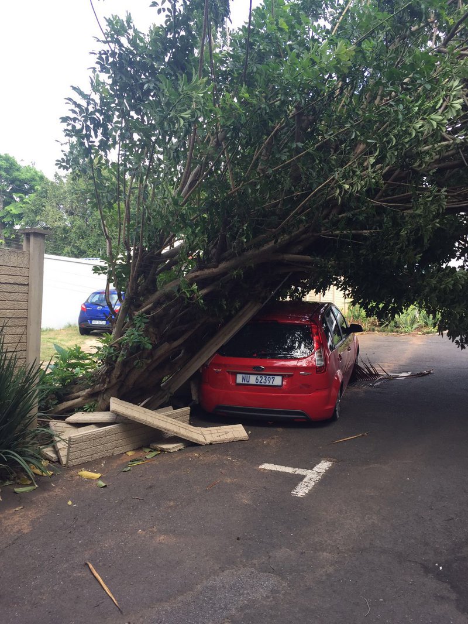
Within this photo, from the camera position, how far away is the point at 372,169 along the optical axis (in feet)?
18.5

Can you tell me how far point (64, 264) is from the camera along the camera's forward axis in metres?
21.2

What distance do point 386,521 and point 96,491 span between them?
103 inches

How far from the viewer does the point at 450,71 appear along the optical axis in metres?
5.06

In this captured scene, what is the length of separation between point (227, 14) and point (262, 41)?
54cm

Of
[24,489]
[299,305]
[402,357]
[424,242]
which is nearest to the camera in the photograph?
[24,489]

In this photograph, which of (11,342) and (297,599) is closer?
(297,599)

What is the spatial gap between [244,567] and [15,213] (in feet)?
128

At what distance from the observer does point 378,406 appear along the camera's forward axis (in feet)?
27.9

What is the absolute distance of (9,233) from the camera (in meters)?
5.49

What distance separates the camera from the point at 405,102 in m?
5.16

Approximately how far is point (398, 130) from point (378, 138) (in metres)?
0.27

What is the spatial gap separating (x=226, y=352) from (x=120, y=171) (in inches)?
108

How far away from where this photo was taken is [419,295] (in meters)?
6.49

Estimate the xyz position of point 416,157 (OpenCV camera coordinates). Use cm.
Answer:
(205, -174, 585)

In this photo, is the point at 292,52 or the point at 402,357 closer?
the point at 292,52

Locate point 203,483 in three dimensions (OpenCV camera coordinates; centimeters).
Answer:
(-30, 168, 512)

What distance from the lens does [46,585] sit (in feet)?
11.1

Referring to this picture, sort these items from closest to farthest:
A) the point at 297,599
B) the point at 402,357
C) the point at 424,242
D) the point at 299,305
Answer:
the point at 297,599
the point at 424,242
the point at 299,305
the point at 402,357

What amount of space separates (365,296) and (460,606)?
457cm

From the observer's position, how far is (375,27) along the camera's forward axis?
5148 mm

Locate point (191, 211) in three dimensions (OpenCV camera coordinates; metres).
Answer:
(-0.47, -1.11, 5.76)

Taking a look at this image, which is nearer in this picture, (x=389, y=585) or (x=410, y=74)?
(x=389, y=585)
